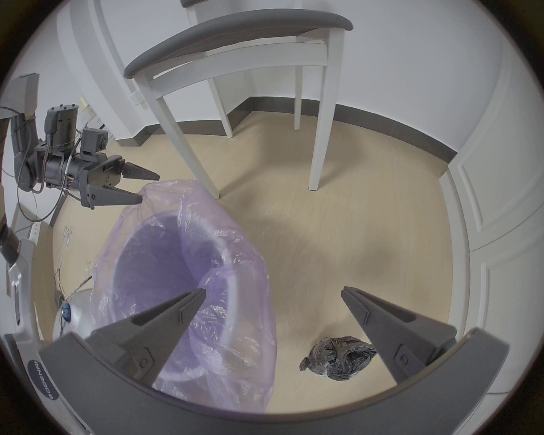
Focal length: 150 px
What's the distance from my viewpoint to the spot at pixel (371, 207)?
[a] 75.1 cm
[b] 41.7 cm

[b]

Which one is more distant from the lens: the spot at pixel (237, 291) or the spot at pixel (337, 331)?
[a] the spot at pixel (237, 291)
[b] the spot at pixel (337, 331)

[b]

Estimate how far the spot at pixel (237, 291) lies from the spot at pixel (173, 152) in the physical scene.
[a] 184.6 cm
[b] 269.3 cm
[c] 86.8 cm
[d] 126.6 cm

[c]

Need depth of the spot at pixel (324, 118) from the camera.
[a] 4.5 cm
[b] 25.4 cm
[c] 8.0 cm
[d] 14.3 cm

[b]

Is the separation between the spot at pixel (397, 263) and the camera under 80 cm?
[a] No
[b] Yes

[b]

Estimate the distance between the camera and the spot at pixel (161, 104).
[a] 19.9 cm
[b] 65.9 cm
[c] 10.9 cm
[d] 36.2 cm

[a]

